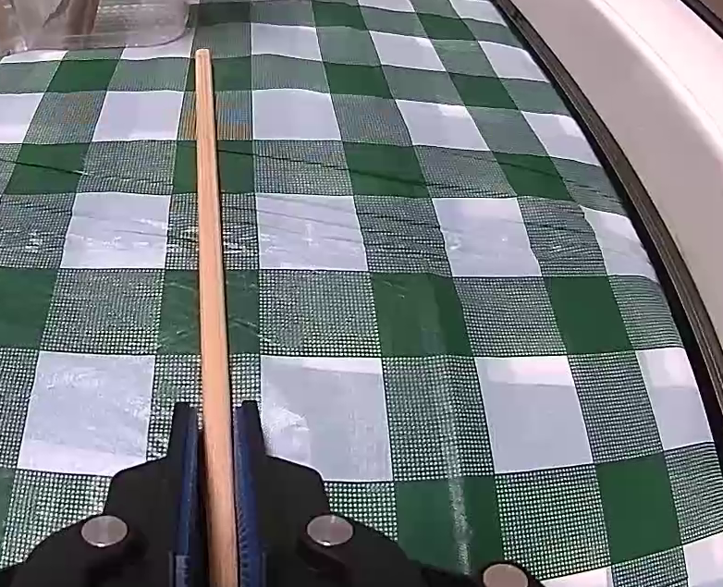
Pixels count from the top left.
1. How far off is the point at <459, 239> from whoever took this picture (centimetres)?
approx. 17.6 centimetres
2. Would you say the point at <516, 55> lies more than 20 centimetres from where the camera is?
yes
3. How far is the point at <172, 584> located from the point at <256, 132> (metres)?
approx. 0.157 metres
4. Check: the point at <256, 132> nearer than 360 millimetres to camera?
yes
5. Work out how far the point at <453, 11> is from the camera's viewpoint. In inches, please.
approx. 11.4 inches
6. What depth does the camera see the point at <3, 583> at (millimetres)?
approx. 62 millimetres
